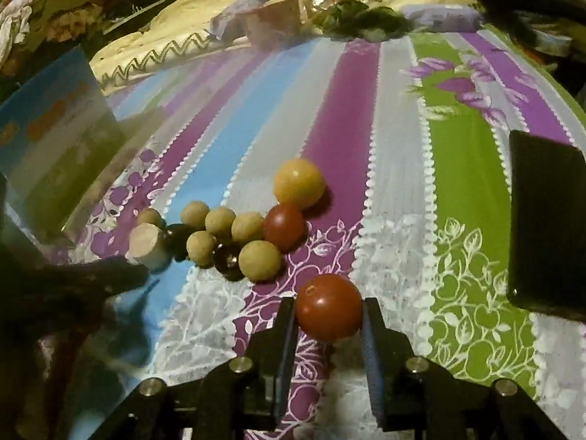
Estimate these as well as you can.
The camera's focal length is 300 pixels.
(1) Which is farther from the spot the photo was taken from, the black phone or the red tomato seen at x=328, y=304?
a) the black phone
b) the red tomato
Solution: a) the black phone
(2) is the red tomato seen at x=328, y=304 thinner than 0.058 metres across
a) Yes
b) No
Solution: a) Yes
